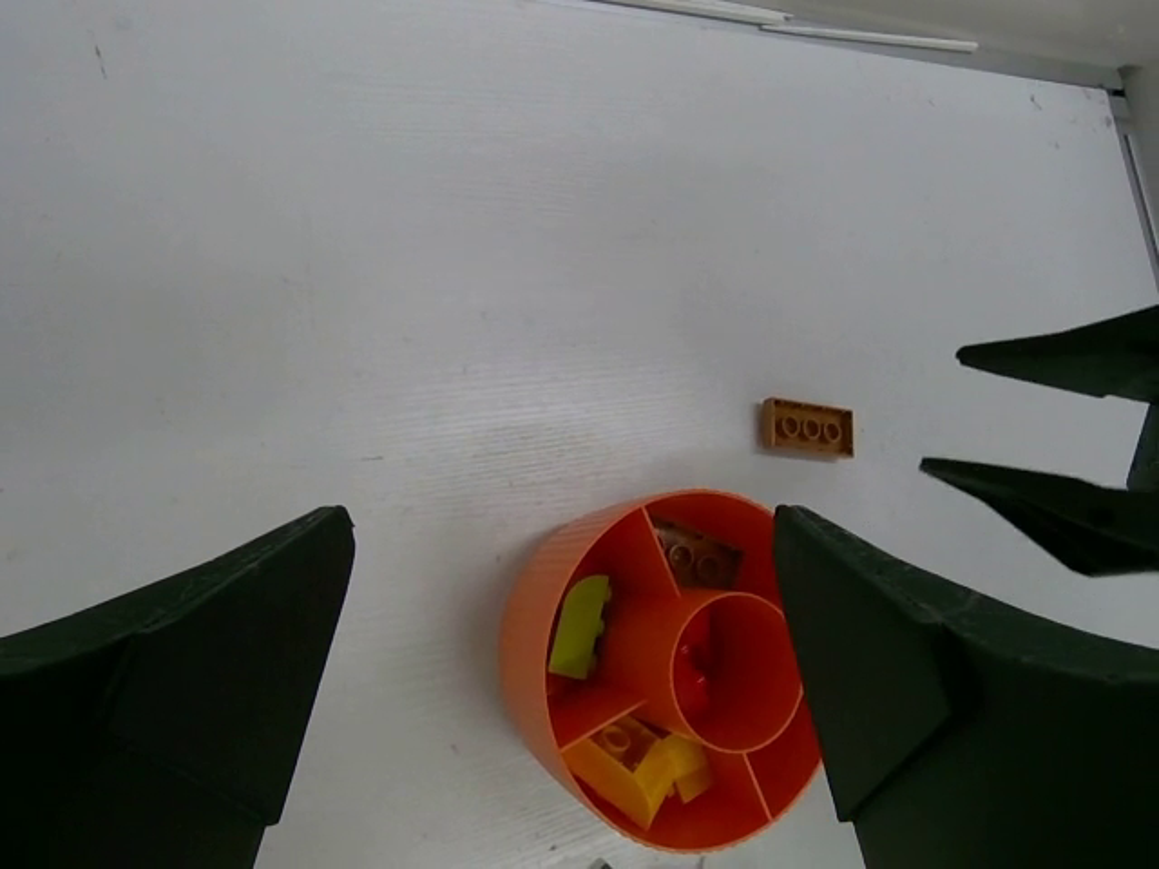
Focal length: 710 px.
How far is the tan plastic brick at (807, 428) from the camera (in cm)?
45.8
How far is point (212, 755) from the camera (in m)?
0.10
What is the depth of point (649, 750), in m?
0.31
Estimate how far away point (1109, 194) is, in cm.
63.0
